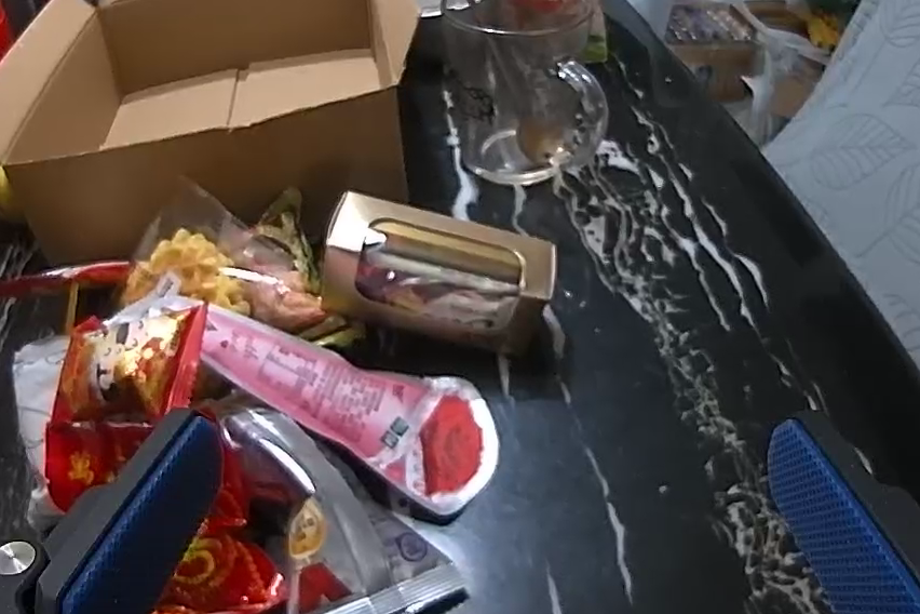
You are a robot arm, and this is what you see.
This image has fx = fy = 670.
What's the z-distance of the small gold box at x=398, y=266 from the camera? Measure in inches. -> It's roughly 11.4 inches from the lens.
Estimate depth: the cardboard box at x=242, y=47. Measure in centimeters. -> It's roughly 52.6 centimeters from the lens.
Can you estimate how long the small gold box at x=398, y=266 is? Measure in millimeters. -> It measures roughly 99 millimeters.
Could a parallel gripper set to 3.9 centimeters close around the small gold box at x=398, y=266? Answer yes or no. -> No.
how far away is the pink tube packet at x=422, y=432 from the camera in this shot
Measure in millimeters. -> The camera is 271 millimeters from the pink tube packet at x=422, y=432.
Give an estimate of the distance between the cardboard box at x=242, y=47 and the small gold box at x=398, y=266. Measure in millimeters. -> Looks like 337 millimeters.
